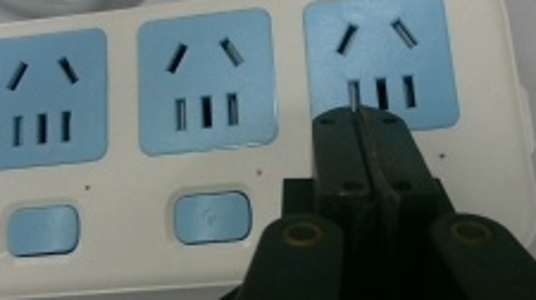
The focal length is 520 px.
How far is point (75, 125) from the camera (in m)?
0.127
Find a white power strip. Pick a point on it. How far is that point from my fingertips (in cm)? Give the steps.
Where the fingertips would meet: at (356, 148), depth ~ 11.4 cm
White power strip: at (187, 139), depth ~ 12.4 cm
Forward = object depth - fingertip depth = 12.4 - 11.4 = 1.0 cm
Right of the fingertips ~ -4.0 cm
Down from the fingertips ~ -0.2 cm
Distance = sqrt(forward**2 + right**2 + down**2) = sqrt(1.0**2 + (-4.0)**2 + (-0.2)**2) = 4.1 cm
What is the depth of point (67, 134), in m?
0.128
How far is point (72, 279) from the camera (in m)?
0.121
